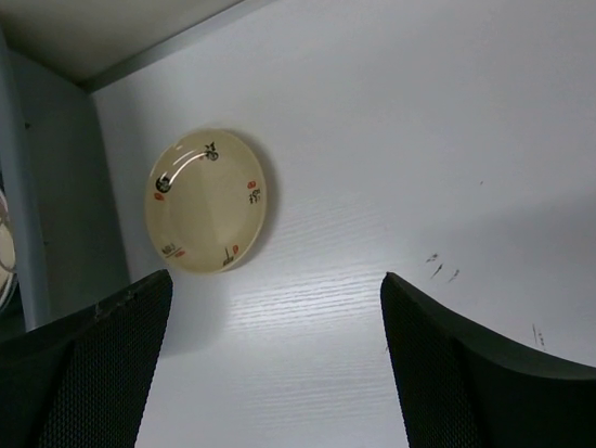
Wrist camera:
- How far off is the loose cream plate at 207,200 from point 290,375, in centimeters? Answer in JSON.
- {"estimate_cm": 19.7}
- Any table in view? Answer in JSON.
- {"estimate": true}
